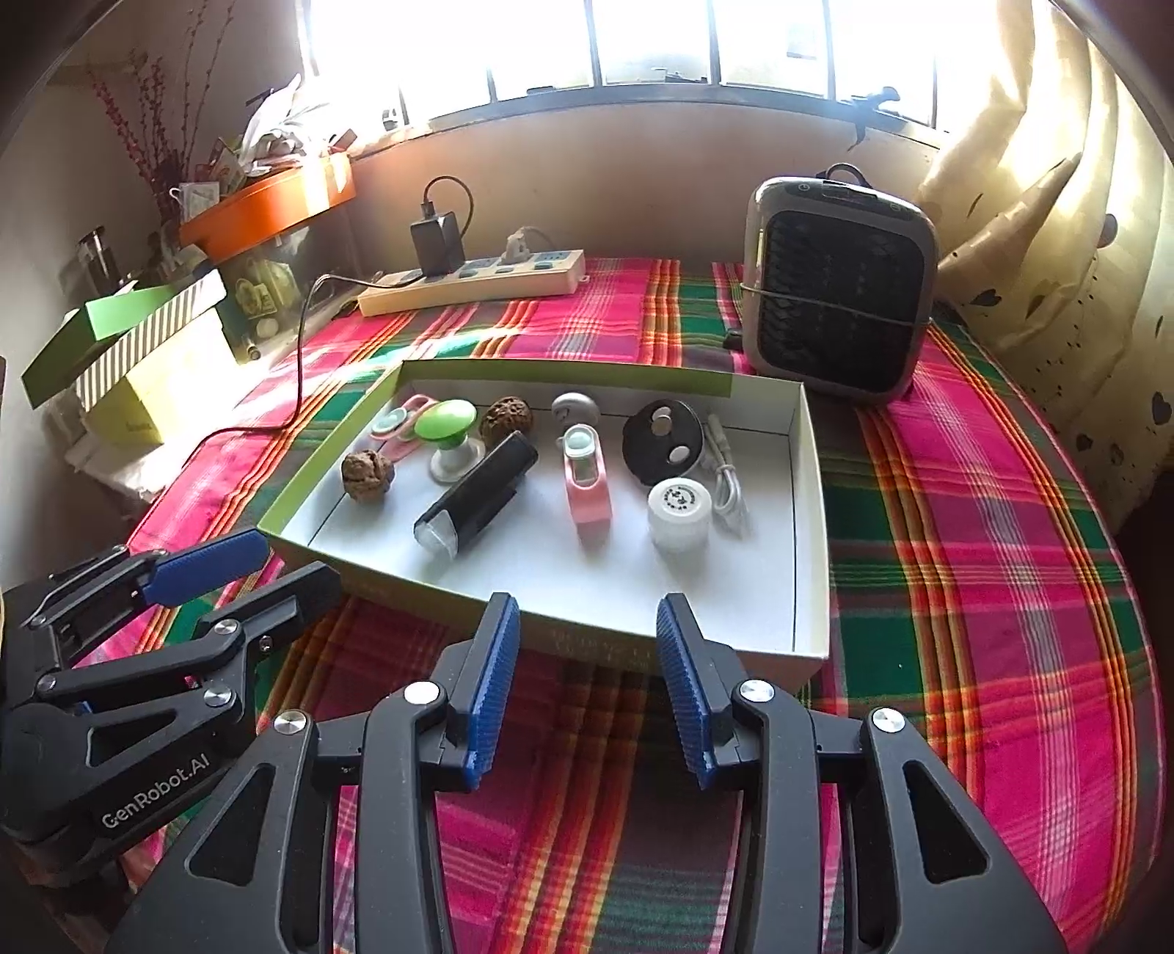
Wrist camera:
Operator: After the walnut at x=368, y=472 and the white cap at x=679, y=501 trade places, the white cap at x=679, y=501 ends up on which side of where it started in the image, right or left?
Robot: Left.
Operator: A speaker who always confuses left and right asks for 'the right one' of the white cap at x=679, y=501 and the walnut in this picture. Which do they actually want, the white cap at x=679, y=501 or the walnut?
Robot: The walnut.
